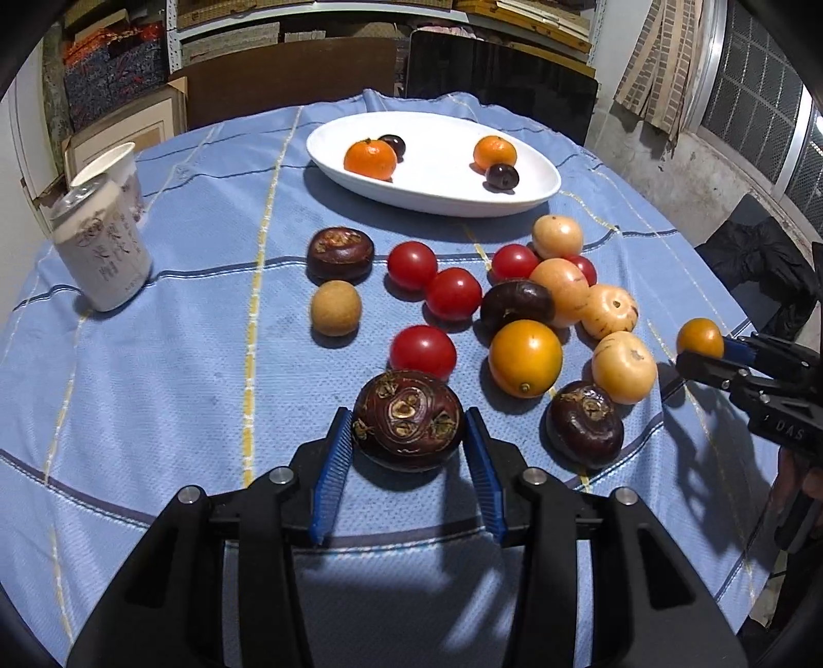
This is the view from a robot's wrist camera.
If you trim the photo inward from its right edge, which gets cut off first, the big orange seen at <524, 353> or the small orange seen at <373, 159>?
(a) the big orange
(b) the small orange
(a) the big orange
Viewing this image upside down (turned, not mirrored), which side of the small orange seen at <373, 159> is the big orange seen at <524, 353> on, right or left?
(a) left
(b) right
(a) left
Would the small orange seen at <373, 159> need a longer hook than the small dark fruit seen at <407, 421> to pull it in to the camera?
(a) no
(b) yes
(b) yes
